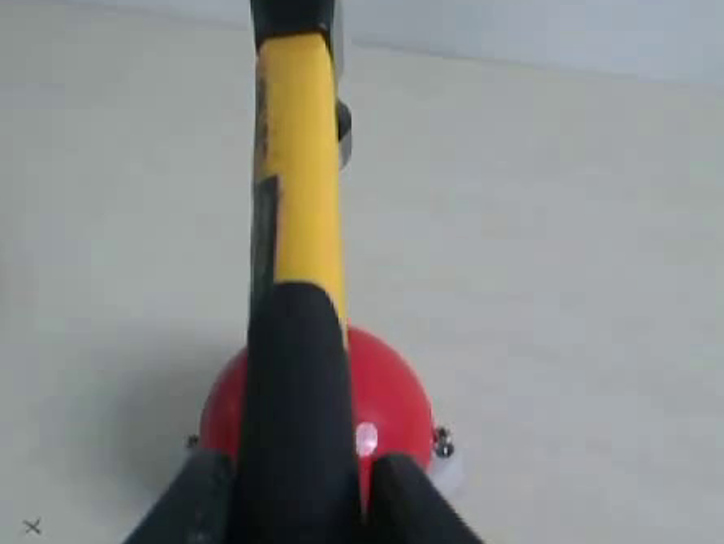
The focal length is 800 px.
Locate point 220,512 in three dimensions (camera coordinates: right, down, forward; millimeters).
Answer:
(-17, 29, 96)

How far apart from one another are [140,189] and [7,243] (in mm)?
81

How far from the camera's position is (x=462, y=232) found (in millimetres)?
454

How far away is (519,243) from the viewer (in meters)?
0.448

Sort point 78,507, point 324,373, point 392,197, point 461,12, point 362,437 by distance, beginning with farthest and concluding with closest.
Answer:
point 461,12, point 392,197, point 78,507, point 362,437, point 324,373

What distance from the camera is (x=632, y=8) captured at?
505mm

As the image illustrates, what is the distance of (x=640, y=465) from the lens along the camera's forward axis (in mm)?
354

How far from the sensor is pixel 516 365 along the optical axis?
39.1 centimetres

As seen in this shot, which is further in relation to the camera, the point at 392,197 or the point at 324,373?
the point at 392,197

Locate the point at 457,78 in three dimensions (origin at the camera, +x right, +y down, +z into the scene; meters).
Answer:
(0.064, -0.130, 0.554)

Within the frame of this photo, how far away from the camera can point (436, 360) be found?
15.46 inches

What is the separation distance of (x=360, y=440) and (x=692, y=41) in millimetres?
363

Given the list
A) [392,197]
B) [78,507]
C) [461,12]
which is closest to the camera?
[78,507]

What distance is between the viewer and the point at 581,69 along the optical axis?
0.548 meters

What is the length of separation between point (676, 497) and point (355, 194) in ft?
0.766

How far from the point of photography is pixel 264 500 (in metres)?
0.099

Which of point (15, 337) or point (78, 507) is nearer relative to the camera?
point (78, 507)

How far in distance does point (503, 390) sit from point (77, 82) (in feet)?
1.180

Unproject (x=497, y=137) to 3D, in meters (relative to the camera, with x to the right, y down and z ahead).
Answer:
(0.083, -0.084, 0.511)

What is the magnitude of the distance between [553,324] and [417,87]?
0.215 metres

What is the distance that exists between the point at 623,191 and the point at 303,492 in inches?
16.31

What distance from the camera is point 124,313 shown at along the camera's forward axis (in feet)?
1.331

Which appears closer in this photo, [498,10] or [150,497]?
[150,497]
